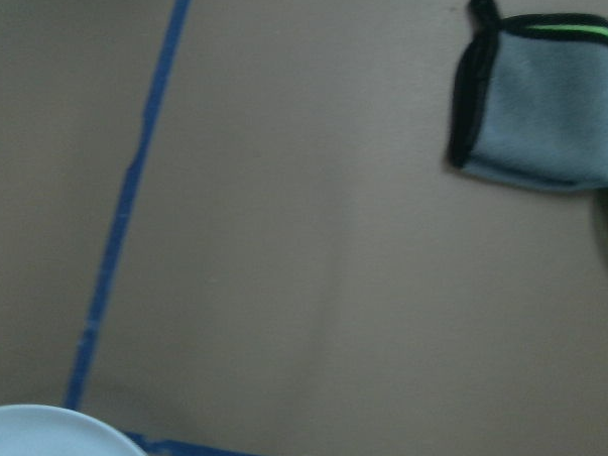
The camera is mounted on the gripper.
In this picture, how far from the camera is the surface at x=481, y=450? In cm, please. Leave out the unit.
29.2
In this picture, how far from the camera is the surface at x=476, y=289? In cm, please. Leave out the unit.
30.5
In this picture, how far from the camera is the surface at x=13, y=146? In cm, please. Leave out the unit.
29.5
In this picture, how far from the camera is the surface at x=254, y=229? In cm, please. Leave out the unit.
29.9
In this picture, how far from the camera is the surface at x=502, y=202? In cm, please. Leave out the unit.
31.4
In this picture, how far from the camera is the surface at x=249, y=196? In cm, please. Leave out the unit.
30.1
